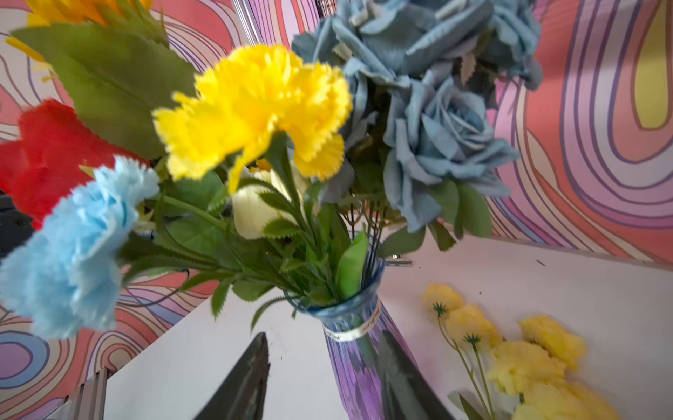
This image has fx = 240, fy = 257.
Operator: camera frame (x right, y up, z forward): where is the vase relative to the fingertip point, in inches?
Robot: (1.0, -1.6, 4.4)
Operator: the fingertips are the origin. camera axes are x right, y up, z forward. where is the yellow carnation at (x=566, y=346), in inches?
Robot: (10.8, -3.7, 6.8)
